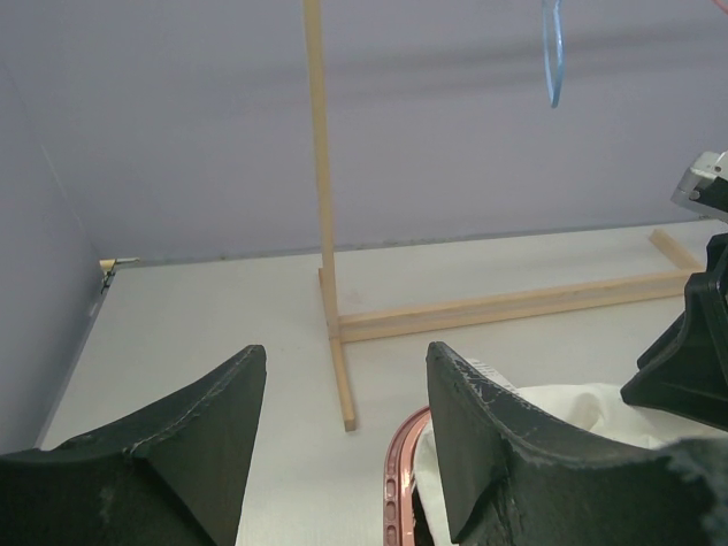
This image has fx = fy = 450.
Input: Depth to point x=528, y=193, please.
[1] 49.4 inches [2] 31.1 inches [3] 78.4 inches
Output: [2] 31.1 inches
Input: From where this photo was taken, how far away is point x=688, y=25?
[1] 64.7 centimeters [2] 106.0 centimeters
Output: [1] 64.7 centimeters
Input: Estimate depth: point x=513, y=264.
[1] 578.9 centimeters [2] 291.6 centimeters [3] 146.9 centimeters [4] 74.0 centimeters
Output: [4] 74.0 centimeters
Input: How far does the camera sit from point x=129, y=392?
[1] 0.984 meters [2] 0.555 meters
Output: [2] 0.555 meters
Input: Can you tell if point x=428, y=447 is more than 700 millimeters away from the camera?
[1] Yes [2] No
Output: [2] No
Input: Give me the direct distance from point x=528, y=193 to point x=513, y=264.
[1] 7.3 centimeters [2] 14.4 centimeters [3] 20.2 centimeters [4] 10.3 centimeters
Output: [2] 14.4 centimeters
